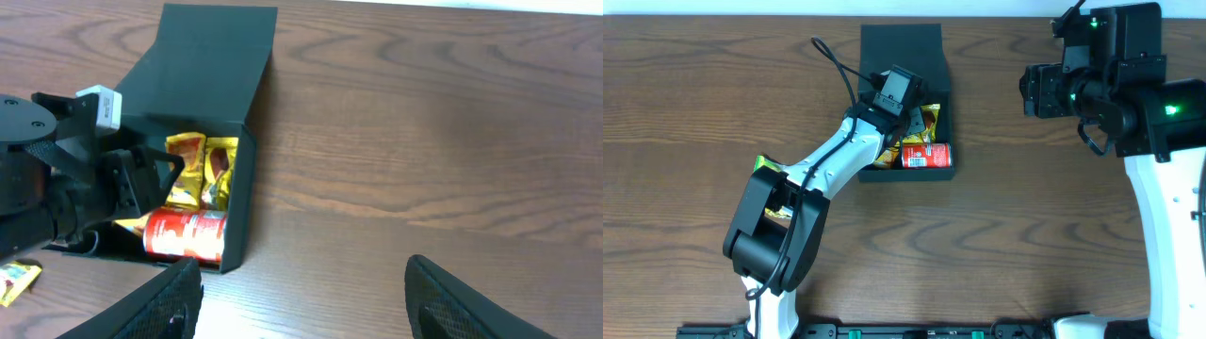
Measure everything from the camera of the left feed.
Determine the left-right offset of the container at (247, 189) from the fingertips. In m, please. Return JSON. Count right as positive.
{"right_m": -0.073}

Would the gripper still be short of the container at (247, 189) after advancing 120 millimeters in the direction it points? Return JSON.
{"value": true}

